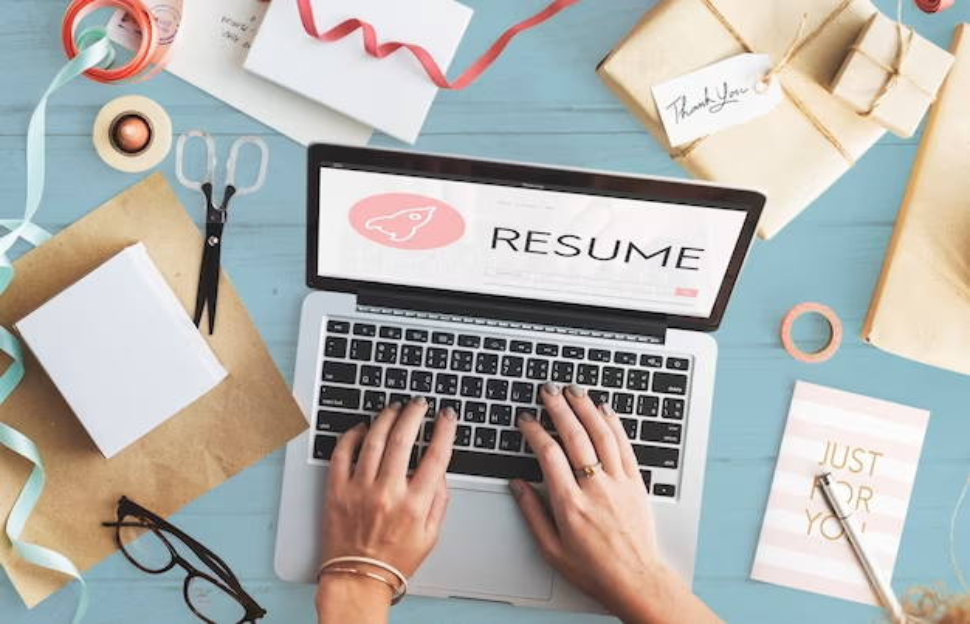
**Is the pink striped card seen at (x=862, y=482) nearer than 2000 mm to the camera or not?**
yes

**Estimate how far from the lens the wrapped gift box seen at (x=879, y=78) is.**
957 mm

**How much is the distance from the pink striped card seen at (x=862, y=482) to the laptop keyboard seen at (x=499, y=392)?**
287 mm

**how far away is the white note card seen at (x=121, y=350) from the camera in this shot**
952 mm

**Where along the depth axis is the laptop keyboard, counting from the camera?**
976 mm

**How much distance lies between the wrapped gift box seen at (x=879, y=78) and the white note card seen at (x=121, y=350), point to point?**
587 mm

